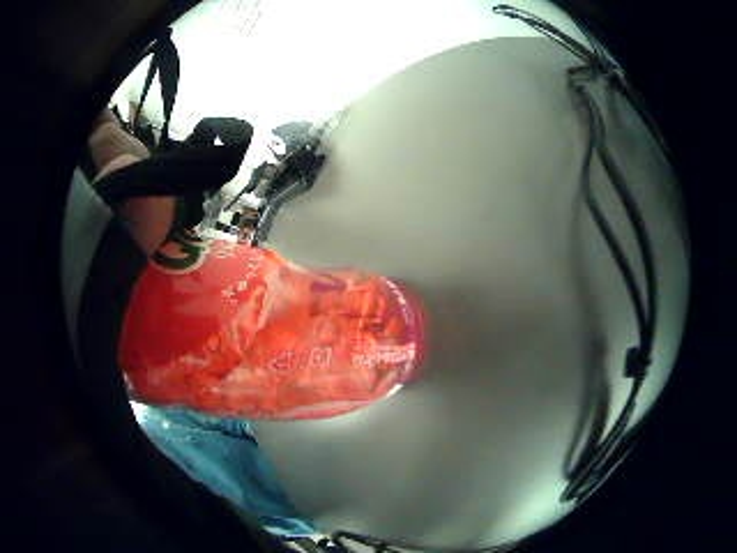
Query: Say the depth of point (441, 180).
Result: Point (441, 180) sits about 0.091 m away.
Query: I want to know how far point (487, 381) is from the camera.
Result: It's about 0.058 m away.
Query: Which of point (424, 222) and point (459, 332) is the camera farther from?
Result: That would be point (424, 222).
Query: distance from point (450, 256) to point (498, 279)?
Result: The distance is about 0.025 m.
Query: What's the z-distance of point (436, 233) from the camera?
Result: Its depth is about 0.087 m.
